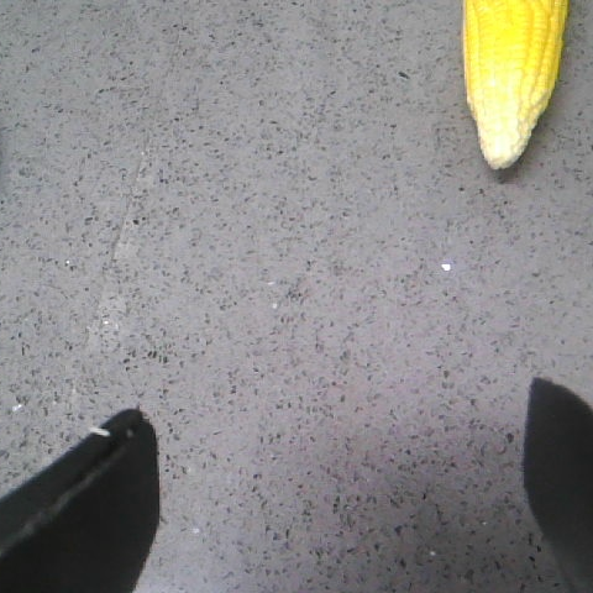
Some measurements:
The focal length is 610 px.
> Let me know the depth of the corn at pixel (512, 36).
That's 0.274 metres.
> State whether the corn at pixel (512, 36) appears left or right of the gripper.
Confirmed: right.
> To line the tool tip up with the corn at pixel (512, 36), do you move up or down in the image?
It has to go up to point at the corn at pixel (512, 36).
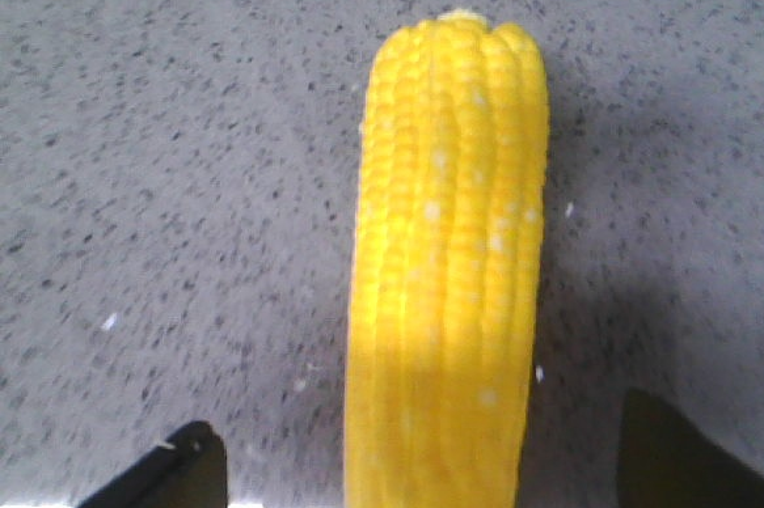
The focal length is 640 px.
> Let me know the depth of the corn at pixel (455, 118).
That's 0.156 metres.
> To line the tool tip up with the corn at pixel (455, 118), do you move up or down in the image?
It has to go up to point at the corn at pixel (455, 118).
